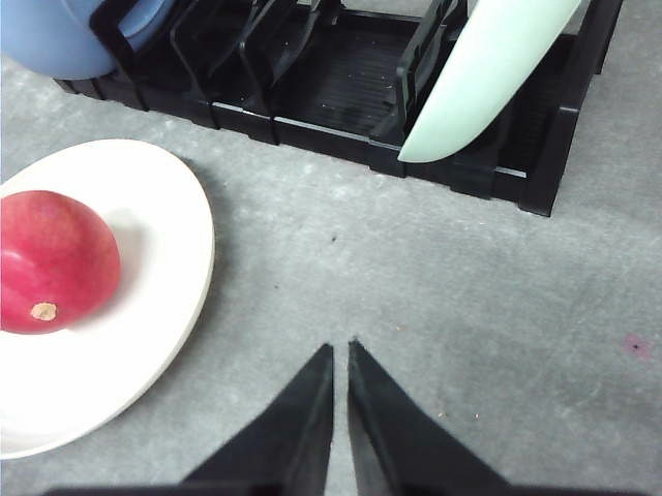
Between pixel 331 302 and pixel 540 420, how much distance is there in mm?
113

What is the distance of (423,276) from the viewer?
0.246 metres

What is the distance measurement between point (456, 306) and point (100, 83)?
313 millimetres

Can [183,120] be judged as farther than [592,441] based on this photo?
Yes

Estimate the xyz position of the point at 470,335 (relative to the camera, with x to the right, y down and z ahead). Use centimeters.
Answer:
(6.3, 4.3, 22.7)

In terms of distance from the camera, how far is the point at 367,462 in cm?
8.9

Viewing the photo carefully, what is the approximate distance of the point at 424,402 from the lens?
0.218 metres

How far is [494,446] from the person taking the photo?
0.667 ft

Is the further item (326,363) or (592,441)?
(592,441)

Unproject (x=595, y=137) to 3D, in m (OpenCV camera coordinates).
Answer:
(0.141, -0.060, 0.259)

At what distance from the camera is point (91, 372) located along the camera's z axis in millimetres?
266

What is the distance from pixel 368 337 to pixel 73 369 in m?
0.172

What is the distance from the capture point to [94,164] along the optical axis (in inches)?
12.87

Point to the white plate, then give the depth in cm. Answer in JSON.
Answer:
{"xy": [154, 310], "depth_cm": 27.8}

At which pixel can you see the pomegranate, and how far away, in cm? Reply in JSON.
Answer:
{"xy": [51, 264], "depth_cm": 23.5}

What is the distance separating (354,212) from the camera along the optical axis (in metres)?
0.275

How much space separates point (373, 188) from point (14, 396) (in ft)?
0.785

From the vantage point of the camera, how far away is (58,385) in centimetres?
26.6
